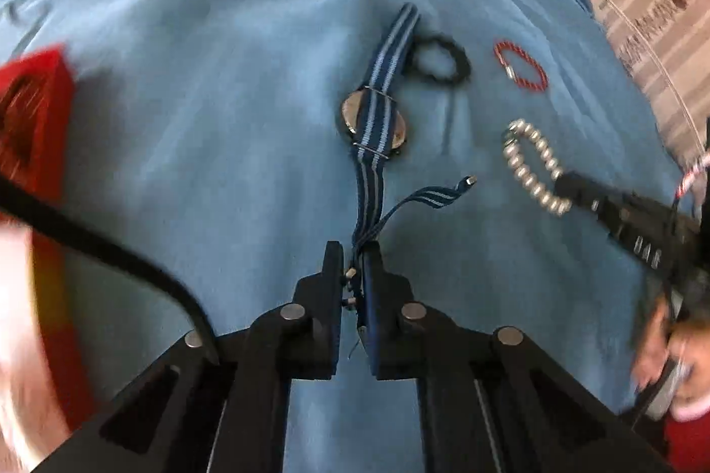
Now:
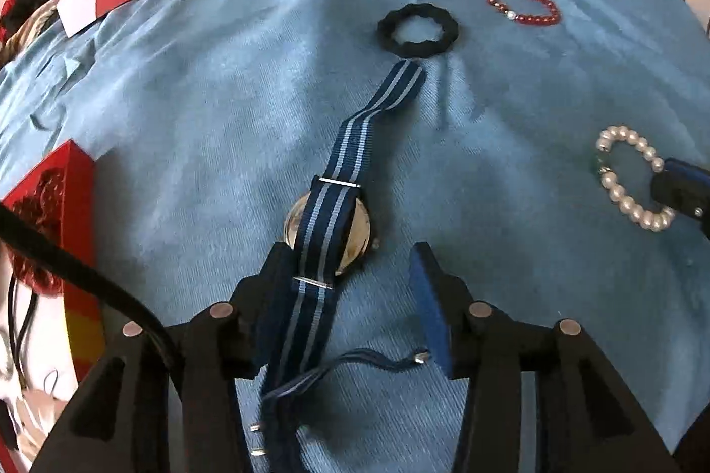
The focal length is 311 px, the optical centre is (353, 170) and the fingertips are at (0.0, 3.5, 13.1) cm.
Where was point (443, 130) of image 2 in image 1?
[444, 159]
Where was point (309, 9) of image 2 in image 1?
[347, 2]
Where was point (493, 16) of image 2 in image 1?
[494, 67]
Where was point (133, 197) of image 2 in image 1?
[122, 135]
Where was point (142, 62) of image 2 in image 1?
out of view
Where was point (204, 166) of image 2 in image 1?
[213, 125]
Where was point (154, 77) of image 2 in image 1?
[167, 11]
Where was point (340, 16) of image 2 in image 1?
[373, 21]
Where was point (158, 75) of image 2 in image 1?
[172, 10]
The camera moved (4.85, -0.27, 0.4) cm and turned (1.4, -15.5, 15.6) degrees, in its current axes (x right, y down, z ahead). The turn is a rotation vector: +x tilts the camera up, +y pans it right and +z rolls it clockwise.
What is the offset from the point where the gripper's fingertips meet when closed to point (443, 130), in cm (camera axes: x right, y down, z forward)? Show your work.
Same point in image 1: (444, 159)
Lens distortion: small
Corrected for the turn = (444, 159) rotated by (-1.4, 15.5, -15.6) degrees = (538, 126)
Disparity in x = 538 - 443 = 95 px
Pixels from centre = 538 - 353 = 185 px
Depth = (focal length · move right - pixels from centre · move ahead) / disparity = (311 · 4.85 - 185 · 0.4) / 95 = (1508.35 - 74) / 95 = 1434.35 / 95 = 15.1 cm
Right of the camera ≈ 4.6 cm
Down from the camera ≈ -2.0 cm
Offset = (right, down, depth) - fingertips = (4.6, -2.0, 15.1) - (0.0, 3.5, 13.1) = (4.6, -5.5, 2.0) cm
Between the fingers? no
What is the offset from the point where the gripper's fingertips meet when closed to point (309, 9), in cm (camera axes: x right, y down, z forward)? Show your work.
Same point in image 1: (347, 2)
Lens distortion: significant, but it mostly cancels in the depth
Corrected for the turn = (347, 2) rotated by (-1.4, 15.5, -15.6) degrees = (386, 6)
Disparity in x = 386 - 309 = 77 px
Pixels from centre = 386 - 353 = 33 px
Depth = (focal length · move right - pixels from centre · move ahead) / disparity = (311 · 4.85 - 33 · 0.4) / 77 = (1508.35 - 13.2) / 77 = 1495.15 / 77 = 19.4 cm
Right of the camera ≈ -3.1 cm
Down from the camera ≈ -11.2 cm
Offset = (right, down, depth) - fingertips = (-3.1, -11.2, 19.4) - (0.0, 3.5, 13.1) = (-3.1, -14.7, 6.3) cm
Between the fingers? no
